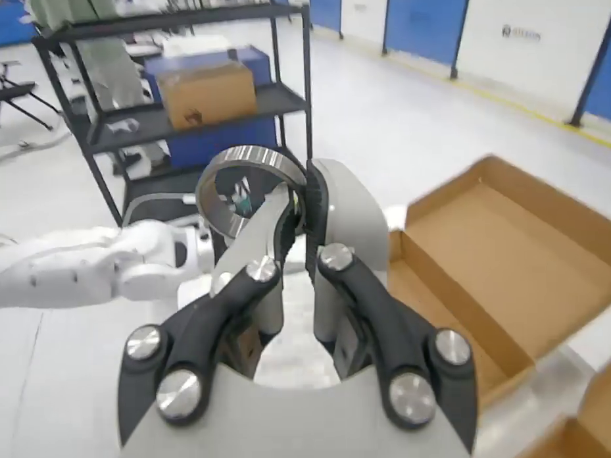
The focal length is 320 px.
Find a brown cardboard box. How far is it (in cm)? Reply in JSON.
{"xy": [496, 258], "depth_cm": 54.3}
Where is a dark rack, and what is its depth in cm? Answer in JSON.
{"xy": [277, 101], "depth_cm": 124.7}
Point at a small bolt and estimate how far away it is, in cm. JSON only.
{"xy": [412, 395], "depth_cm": 5.6}
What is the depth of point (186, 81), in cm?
101.9
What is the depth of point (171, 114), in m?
1.042
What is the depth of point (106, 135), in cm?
105.9
